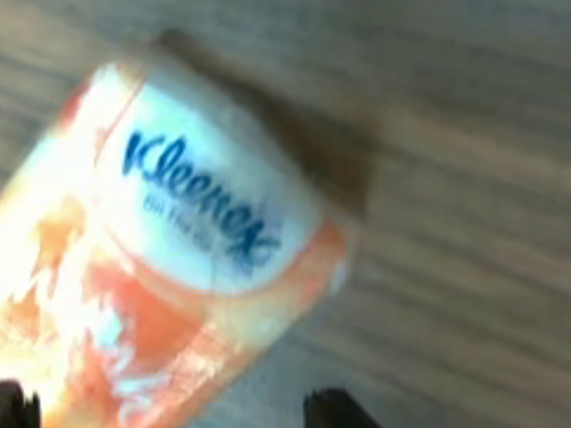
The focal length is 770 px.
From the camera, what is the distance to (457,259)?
0.485 feet

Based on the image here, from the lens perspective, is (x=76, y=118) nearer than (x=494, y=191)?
Yes

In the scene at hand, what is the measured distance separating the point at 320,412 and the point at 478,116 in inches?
2.75

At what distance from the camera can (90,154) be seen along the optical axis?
11.5 centimetres

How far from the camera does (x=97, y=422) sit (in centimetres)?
12.8

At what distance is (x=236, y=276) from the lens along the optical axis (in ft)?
0.390

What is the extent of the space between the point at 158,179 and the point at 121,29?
0.039 m

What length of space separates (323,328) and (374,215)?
0.025 m

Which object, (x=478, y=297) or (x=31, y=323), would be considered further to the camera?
(x=478, y=297)

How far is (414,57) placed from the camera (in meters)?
0.136

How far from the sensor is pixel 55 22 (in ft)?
0.452

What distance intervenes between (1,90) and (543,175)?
0.336 feet

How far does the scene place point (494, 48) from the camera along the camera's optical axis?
135 mm

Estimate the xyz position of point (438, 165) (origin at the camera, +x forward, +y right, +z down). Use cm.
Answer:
(14.2, 2.7, -0.9)

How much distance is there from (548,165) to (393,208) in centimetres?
2.8

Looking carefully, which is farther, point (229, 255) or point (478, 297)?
point (478, 297)

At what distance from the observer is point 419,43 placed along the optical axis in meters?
0.135

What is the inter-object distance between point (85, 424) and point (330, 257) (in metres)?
0.050

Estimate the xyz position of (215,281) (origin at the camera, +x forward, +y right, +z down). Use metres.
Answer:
(0.119, -0.011, 0.010)

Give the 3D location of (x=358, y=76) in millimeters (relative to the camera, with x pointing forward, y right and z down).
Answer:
(138, 13, -25)

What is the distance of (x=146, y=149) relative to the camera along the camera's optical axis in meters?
0.114
